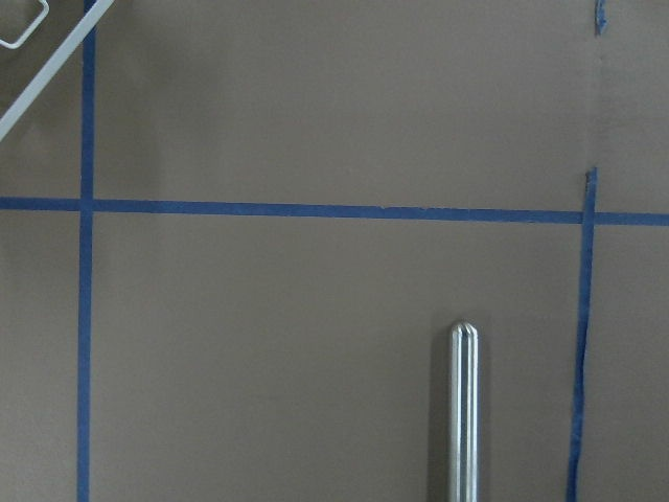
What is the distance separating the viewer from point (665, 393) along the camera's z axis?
399mm

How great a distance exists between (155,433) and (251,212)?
0.636ft

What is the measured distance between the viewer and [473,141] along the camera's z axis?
38.7 cm

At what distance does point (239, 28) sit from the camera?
37.9cm

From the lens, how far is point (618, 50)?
38.7 centimetres

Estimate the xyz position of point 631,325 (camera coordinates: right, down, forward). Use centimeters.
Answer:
(24.3, 5.9, 39.6)

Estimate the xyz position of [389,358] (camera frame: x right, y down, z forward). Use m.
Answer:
(0.044, 0.084, 0.393)

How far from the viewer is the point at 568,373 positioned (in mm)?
396

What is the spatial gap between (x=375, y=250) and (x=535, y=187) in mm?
138

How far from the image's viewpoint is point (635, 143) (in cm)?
39.0

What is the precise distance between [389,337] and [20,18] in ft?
1.252

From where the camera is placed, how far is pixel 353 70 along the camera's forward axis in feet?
1.255

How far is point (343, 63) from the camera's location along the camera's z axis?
15.04 inches

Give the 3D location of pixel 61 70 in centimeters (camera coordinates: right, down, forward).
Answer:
(-21.3, -14.3, 37.8)

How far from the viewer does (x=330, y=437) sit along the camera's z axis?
39.4cm

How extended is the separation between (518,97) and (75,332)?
1.309 ft

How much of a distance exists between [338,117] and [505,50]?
0.468 ft

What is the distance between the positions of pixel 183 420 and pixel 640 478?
37.9cm
